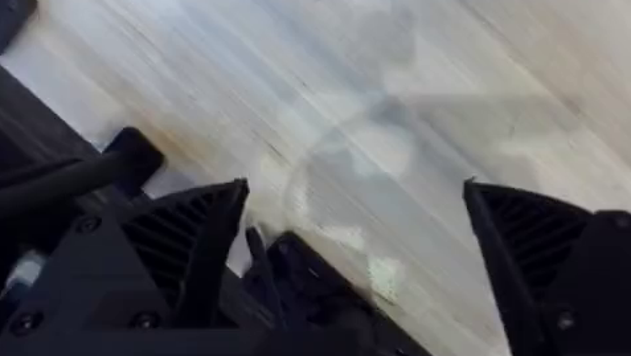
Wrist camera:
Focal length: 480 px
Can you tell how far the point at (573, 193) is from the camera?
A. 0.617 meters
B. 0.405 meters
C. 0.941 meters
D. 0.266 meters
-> B
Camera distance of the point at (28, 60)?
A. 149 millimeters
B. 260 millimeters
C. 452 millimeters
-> C
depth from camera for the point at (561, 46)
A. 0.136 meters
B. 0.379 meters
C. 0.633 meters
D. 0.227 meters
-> B
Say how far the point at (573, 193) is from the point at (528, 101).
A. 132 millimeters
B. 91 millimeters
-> B
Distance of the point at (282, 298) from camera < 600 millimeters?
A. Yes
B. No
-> A
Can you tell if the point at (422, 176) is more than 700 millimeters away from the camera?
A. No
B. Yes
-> A
